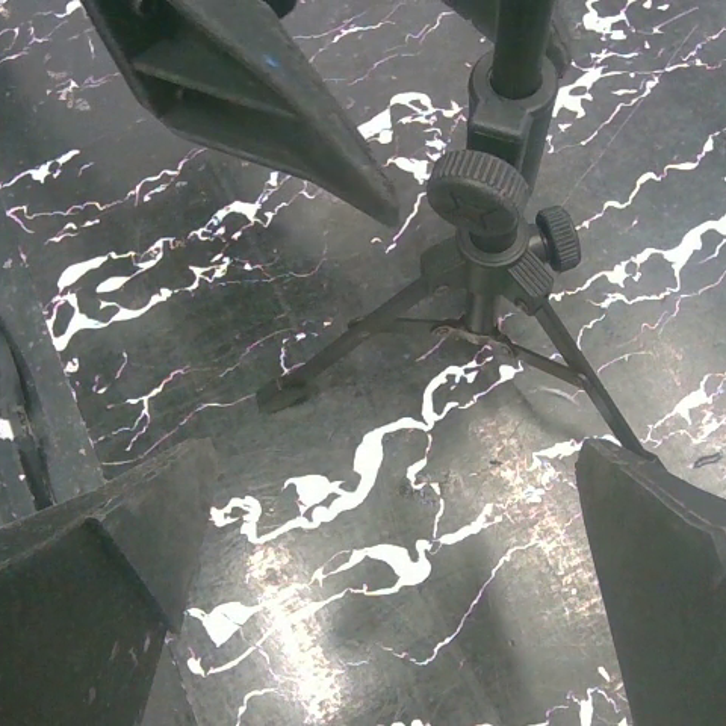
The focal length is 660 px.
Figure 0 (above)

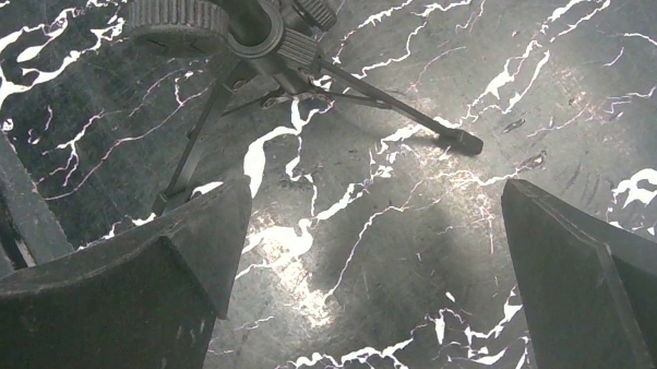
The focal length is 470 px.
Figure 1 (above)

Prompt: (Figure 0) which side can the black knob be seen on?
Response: right

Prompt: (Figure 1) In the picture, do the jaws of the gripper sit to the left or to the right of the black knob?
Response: right

